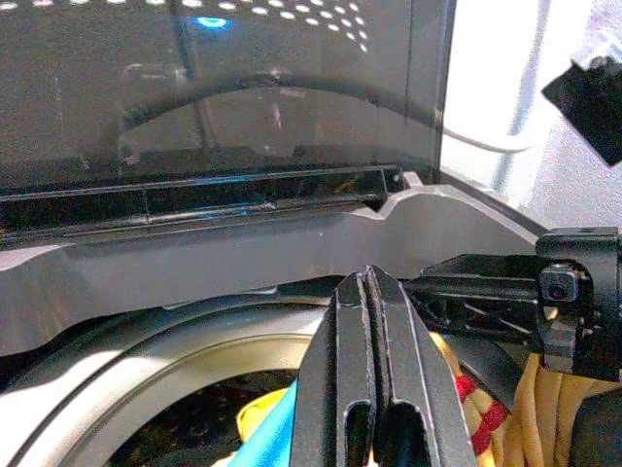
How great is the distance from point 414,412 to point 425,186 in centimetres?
30.4

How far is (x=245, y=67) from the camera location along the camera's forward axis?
28.4 cm

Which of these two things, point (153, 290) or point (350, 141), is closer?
point (153, 290)

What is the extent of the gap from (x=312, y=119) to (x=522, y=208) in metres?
0.182

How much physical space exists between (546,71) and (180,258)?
0.586 metres

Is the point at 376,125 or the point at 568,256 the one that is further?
the point at 376,125

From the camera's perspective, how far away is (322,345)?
0.265ft

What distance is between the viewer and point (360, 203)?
0.339m

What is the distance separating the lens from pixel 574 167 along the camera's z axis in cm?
61.0

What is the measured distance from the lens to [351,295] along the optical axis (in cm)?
9.2

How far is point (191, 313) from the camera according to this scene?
36.8cm

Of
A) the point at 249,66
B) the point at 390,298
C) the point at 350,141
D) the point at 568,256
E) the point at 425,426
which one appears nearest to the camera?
the point at 425,426

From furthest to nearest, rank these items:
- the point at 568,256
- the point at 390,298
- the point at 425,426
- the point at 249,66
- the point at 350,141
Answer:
the point at 350,141, the point at 249,66, the point at 568,256, the point at 390,298, the point at 425,426

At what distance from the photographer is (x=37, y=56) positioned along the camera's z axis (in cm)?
23.3

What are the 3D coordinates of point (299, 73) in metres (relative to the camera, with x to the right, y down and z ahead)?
(-0.010, -0.121, 0.301)

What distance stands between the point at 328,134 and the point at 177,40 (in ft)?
0.433

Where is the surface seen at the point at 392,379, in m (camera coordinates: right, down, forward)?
(0.014, 0.026, 0.069)

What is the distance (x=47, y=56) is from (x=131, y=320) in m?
0.217

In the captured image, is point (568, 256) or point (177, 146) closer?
point (568, 256)

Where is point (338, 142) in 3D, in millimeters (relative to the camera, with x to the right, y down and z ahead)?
(22, -76, 334)

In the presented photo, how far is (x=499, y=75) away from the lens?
0.554 m

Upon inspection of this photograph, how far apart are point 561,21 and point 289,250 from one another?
53.5cm

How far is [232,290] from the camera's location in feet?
1.062
